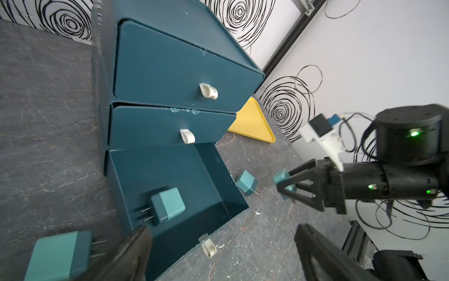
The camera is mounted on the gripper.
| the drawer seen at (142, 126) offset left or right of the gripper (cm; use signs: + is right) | -9.8 |
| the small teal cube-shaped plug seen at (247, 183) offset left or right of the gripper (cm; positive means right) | 5.8 |
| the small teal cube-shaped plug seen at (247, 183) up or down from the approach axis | down |
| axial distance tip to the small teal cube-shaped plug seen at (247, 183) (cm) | 23.2 |
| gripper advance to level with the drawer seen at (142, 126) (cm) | 11.8 |
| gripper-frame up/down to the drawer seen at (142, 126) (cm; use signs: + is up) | 1.8 |
